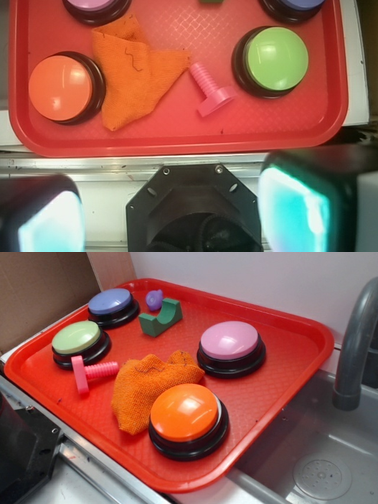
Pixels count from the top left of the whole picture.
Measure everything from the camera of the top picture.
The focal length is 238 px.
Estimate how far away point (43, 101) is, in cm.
25.2
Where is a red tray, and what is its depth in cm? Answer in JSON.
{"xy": [170, 136], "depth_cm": 28.5}
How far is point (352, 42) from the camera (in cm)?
29.1
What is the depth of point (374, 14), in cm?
28.0
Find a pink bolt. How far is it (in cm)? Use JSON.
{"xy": [210, 88], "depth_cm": 26.4}
